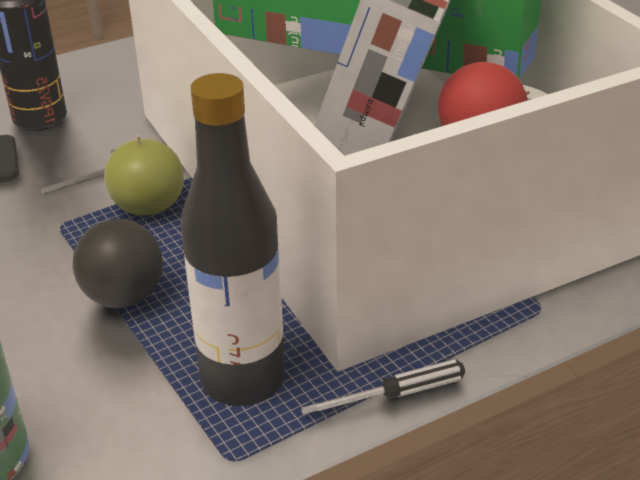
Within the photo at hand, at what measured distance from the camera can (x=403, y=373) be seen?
69.9 cm

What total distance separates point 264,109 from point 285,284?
0.142m

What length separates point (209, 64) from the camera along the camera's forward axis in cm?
77.4

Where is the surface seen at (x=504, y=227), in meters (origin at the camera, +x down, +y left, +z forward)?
(-0.009, -0.130, 0.720)

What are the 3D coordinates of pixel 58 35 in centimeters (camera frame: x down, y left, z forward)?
(-52.8, 67.6, 264.1)

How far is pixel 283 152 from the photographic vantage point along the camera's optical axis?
68.8cm

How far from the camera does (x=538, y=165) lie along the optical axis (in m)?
0.701

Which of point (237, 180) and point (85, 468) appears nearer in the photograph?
point (237, 180)

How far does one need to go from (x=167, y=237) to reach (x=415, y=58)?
26.8cm

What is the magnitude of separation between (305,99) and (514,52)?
272 millimetres

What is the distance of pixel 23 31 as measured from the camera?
36.26 inches

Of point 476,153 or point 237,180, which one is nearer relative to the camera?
point 237,180

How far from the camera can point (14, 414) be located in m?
0.637

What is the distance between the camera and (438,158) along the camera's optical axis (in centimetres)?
65.2

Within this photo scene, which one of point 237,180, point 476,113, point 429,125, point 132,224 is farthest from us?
point 429,125

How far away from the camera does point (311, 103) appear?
1010mm

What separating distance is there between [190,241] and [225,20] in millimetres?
344
